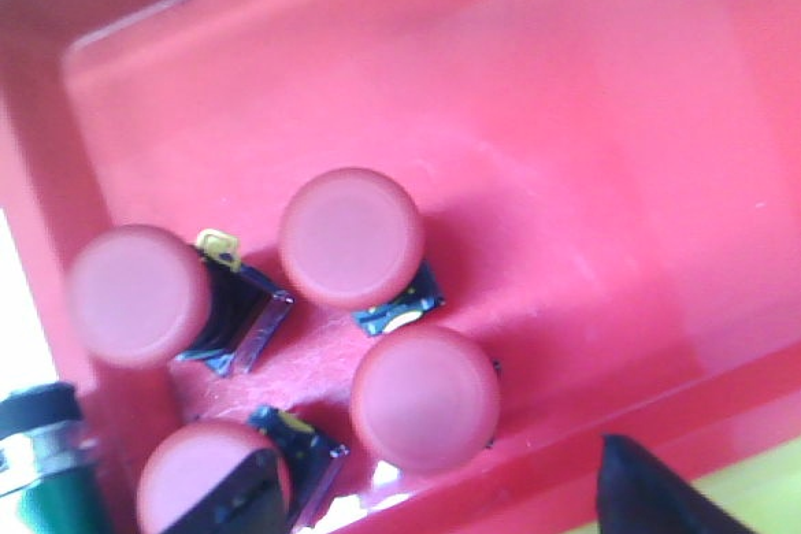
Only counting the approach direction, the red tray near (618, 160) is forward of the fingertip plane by 15.6 centimeters.
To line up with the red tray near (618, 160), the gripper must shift right.
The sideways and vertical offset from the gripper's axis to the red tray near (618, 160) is 6.4 centimeters to the right and 3.5 centimeters up.
